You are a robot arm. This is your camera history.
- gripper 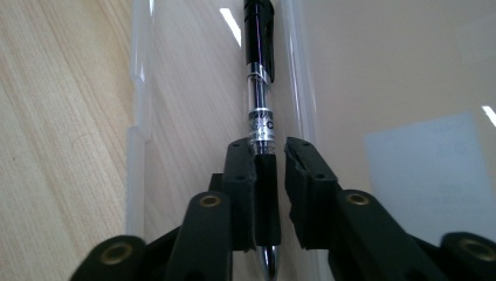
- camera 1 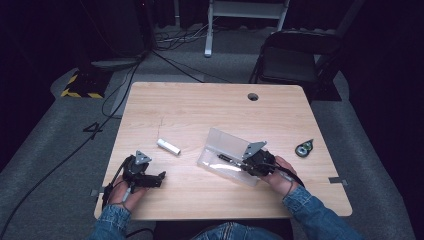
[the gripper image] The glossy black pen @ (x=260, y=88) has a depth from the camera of 12cm.
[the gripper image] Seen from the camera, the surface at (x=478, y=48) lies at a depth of 17cm.
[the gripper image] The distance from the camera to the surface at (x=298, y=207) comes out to 8cm.
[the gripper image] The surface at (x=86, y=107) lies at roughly 12cm from the camera.
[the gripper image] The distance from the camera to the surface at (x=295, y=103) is 14cm.
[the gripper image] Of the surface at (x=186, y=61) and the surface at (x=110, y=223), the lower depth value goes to the surface at (x=110, y=223).
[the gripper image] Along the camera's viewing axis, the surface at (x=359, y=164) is 13cm out.
